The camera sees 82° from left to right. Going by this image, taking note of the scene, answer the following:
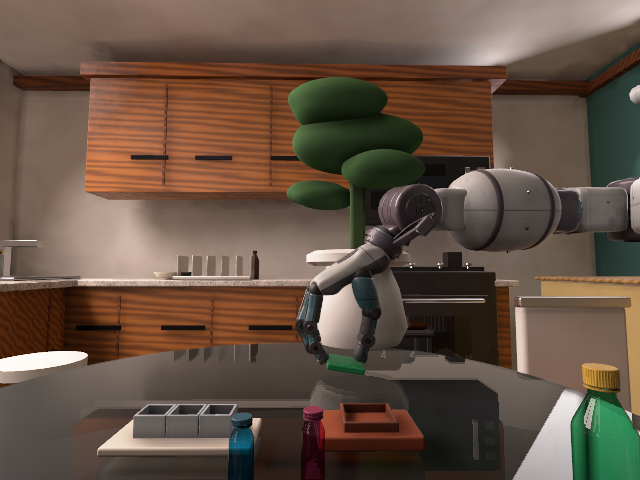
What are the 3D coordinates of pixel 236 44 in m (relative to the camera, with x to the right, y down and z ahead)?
(-0.615, -1.439, 2.735)

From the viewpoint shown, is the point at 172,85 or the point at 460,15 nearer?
the point at 460,15

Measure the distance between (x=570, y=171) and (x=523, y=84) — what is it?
0.841m

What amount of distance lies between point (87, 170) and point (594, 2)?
11.452ft

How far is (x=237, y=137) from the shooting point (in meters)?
2.651

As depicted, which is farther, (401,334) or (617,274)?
(617,274)

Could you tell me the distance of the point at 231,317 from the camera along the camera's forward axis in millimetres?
2413

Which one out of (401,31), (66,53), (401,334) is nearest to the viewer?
(401,334)

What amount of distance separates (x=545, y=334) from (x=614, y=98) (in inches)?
102.33

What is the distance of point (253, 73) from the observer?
8.688 feet

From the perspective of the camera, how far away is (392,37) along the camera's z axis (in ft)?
8.692

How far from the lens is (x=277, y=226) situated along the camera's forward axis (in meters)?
3.097

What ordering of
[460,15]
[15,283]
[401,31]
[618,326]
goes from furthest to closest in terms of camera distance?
1. [401,31]
2. [460,15]
3. [15,283]
4. [618,326]

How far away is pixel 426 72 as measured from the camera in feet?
8.757

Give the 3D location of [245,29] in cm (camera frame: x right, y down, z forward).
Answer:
(-51.4, -145.2, 256.3)

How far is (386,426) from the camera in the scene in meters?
0.508

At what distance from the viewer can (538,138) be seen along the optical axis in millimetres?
3192

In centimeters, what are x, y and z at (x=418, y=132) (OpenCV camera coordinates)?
(26.0, -28.3, 97.9)

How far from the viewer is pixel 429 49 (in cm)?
279.3

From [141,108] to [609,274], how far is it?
380.2 cm

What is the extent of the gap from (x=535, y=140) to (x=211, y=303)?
295.6 cm

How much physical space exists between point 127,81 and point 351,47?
5.407 feet
